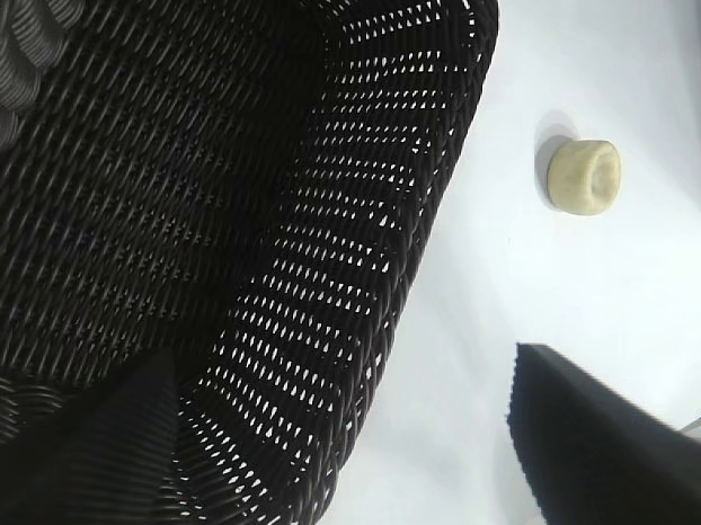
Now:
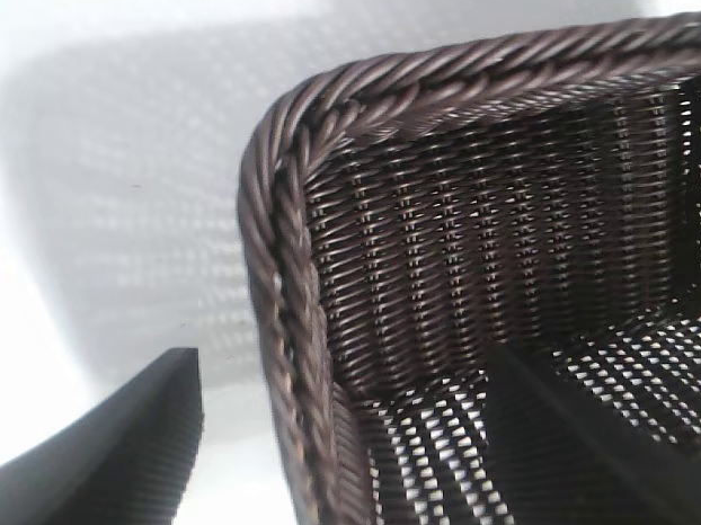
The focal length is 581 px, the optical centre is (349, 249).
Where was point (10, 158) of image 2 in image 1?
out of view
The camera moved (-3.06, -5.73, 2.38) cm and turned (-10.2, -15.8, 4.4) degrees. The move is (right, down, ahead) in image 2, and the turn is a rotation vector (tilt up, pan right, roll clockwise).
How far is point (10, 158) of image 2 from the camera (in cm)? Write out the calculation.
In image 1: out of view, so can't triangulate
Estimated depth: about 23.3 cm
